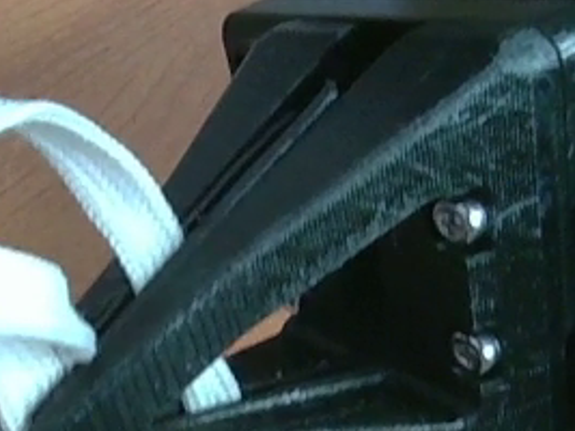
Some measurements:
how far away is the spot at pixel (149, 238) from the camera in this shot Approximately 11.0 cm
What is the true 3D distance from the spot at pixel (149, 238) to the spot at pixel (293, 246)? Approximately 1.9 cm
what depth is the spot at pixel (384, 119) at Approximately 11.0 cm
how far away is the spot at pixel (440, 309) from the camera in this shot Approximately 12.2 cm
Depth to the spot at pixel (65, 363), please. Approximately 10.3 cm
